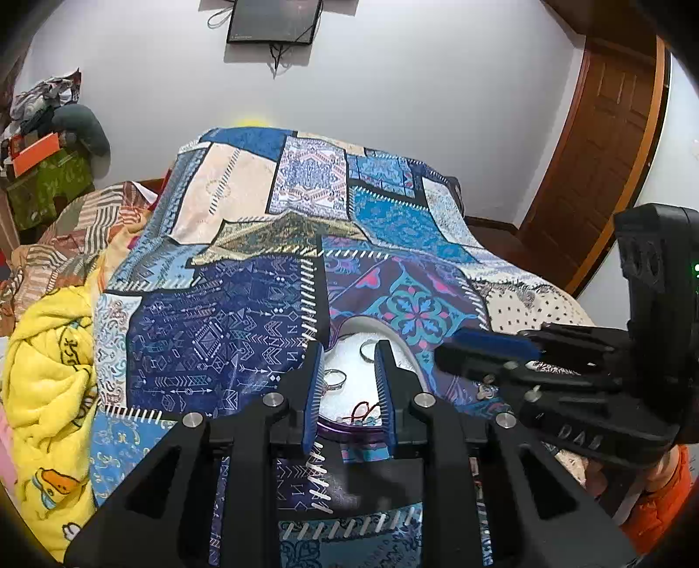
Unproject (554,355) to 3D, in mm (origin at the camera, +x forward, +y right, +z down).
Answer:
(130, 130, 47)

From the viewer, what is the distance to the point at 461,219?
70.5cm

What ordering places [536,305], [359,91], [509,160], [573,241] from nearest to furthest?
[536,305] → [359,91] → [573,241] → [509,160]

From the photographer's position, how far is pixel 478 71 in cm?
109.3

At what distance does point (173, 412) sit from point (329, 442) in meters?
0.139

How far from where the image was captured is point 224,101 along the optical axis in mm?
996

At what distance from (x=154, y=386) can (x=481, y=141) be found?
1942 millimetres

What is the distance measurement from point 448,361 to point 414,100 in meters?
1.525

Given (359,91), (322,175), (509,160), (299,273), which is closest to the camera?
(299,273)

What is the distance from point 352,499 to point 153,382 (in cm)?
19.5

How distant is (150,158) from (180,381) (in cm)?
148.3

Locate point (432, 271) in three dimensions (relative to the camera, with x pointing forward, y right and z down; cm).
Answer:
(33.6, 10.5, -1.4)

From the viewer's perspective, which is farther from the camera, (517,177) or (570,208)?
(517,177)

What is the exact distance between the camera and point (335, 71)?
1029 mm

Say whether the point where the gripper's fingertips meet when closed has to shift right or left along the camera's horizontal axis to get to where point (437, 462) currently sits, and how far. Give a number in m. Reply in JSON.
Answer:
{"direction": "right", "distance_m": 0.021}

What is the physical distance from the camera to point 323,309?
0.820 feet

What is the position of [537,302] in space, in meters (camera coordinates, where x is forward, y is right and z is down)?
(0.345, 0.291, 0.032)

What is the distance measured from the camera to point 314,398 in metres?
0.086

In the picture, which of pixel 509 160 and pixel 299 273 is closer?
pixel 299 273

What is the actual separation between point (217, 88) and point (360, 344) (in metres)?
1.395

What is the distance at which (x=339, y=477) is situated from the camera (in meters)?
0.147

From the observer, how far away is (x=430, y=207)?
0.683 meters

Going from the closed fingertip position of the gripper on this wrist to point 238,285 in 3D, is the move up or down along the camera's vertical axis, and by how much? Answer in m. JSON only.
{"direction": "up", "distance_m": 0.030}

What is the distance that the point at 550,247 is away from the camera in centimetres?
163.2

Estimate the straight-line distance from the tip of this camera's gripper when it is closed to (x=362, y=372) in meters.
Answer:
0.072

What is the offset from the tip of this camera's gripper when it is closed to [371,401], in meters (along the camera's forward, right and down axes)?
(0.046, 0.015, 0.050)

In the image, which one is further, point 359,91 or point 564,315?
point 359,91
